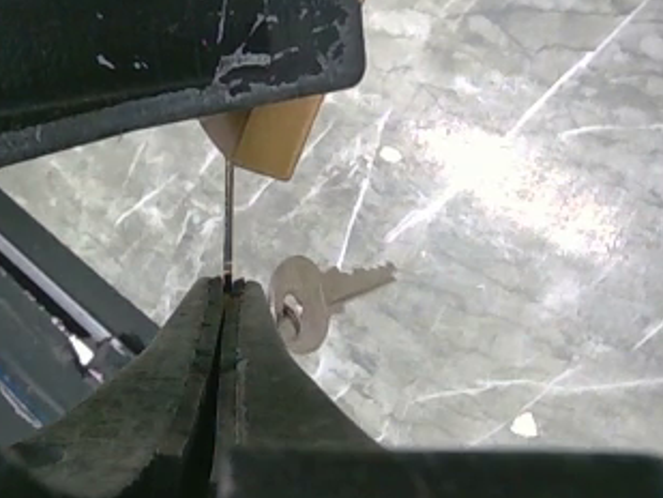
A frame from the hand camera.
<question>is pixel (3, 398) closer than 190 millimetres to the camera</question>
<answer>No</answer>
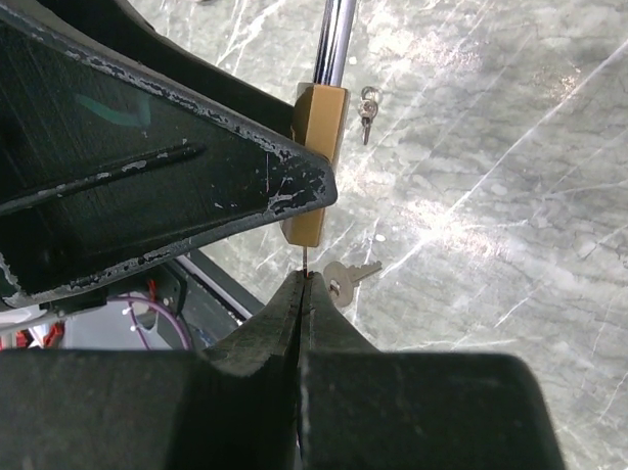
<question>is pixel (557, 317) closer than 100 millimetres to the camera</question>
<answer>No</answer>
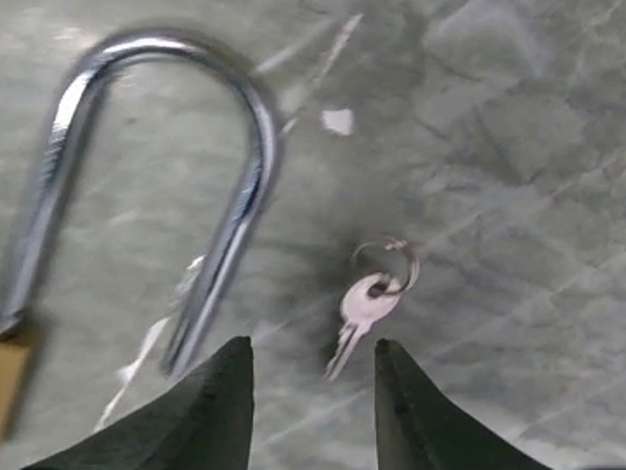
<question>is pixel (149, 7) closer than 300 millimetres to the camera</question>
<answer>Yes</answer>
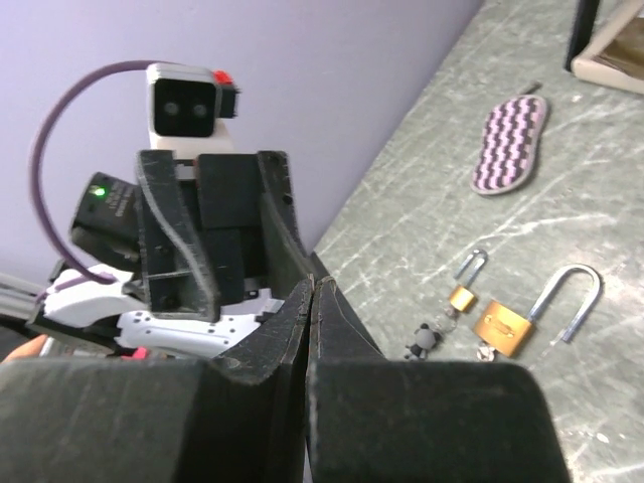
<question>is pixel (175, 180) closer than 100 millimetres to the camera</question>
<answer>No</answer>
